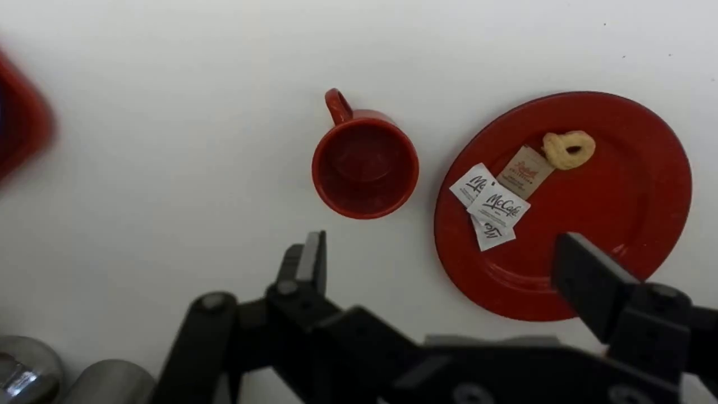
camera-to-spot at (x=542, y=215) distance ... 451 millimetres
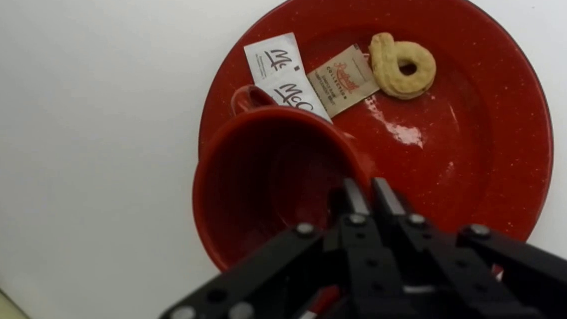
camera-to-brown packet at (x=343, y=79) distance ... 293 millimetres
